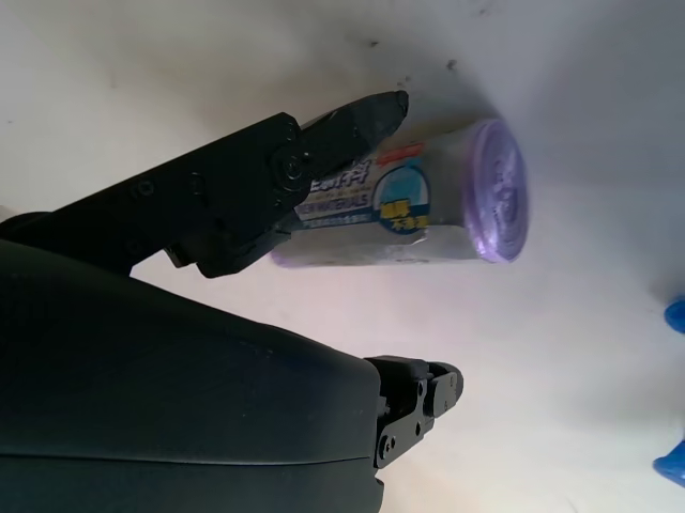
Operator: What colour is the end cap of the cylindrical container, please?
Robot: The end cap of the container is purple.
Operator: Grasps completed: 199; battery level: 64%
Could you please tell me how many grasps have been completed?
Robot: 199 grasps
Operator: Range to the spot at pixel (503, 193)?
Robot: 0.151 m
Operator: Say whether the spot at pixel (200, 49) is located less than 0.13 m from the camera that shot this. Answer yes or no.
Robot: No
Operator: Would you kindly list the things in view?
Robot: A gripper, a cylindrical container with a label, and some blue pieces at the edge
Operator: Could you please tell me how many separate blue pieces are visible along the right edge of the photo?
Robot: Two
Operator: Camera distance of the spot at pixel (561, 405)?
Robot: 0.292 m
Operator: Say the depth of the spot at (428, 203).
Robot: 0.147 m
